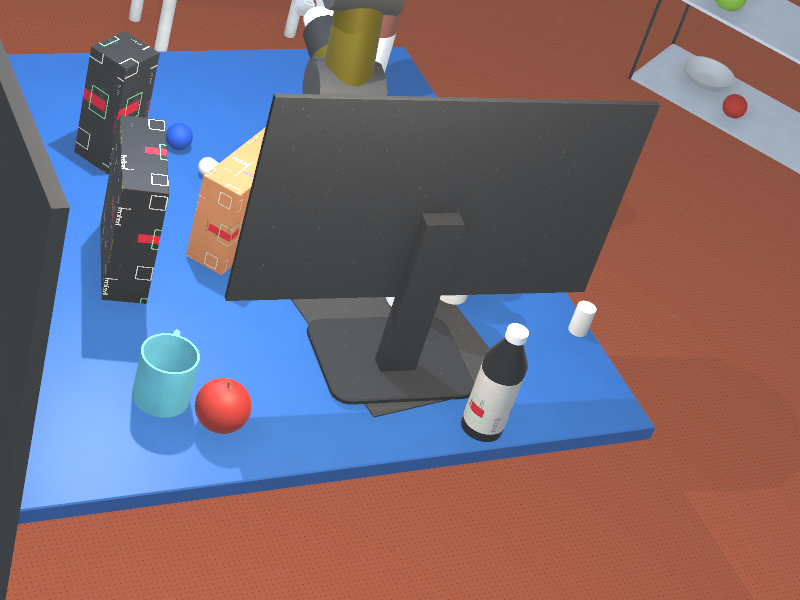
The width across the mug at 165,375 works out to 0.08 metres.
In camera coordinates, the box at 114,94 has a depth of 2.70 metres.
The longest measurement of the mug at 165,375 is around 0.12 metres.
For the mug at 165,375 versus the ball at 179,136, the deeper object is the ball.
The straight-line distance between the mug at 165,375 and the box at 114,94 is 0.54 metres.
